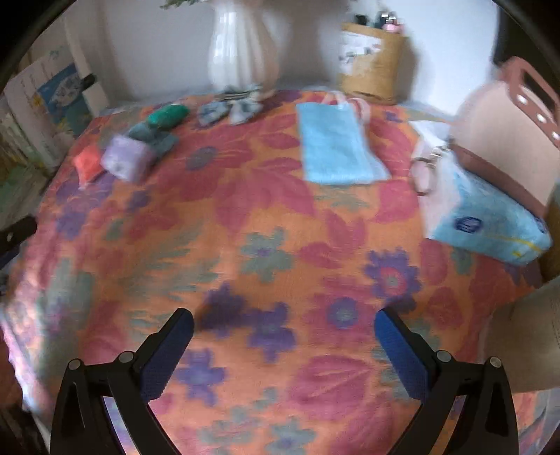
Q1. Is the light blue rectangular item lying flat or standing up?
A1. It is lying flat.

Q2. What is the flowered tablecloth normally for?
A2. Covering a table

Q3. need distance the flowered tablecloth near (245, 245) to the light blue cloth near (333, 147)
Roughly is fine.
A3. 10 cm

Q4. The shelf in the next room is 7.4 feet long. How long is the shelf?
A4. 7.4 feet

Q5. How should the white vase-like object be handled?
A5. Grip gently and keep it upright

